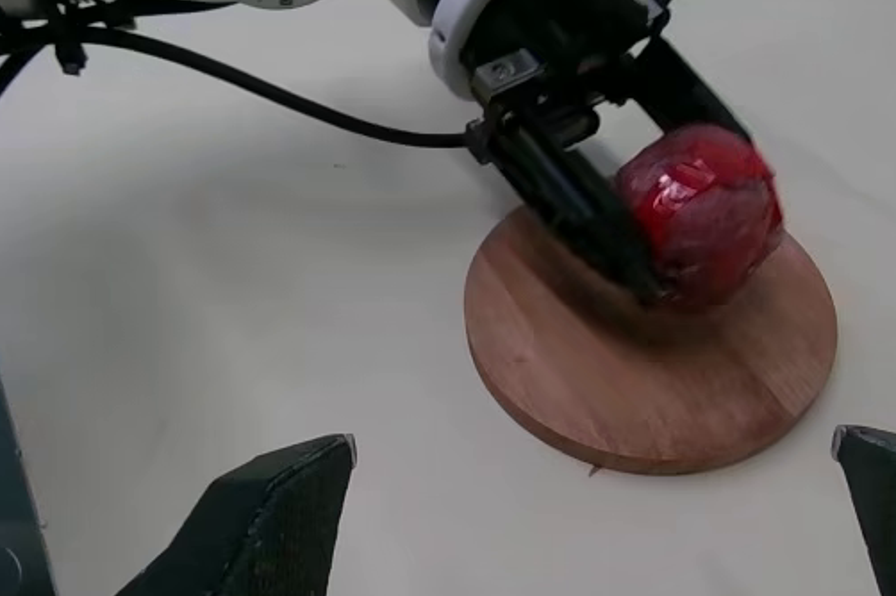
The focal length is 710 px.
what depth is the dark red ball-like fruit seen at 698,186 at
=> Roughly 0.227 metres.
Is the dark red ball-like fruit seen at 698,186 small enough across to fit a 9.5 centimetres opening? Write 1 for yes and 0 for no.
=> 1
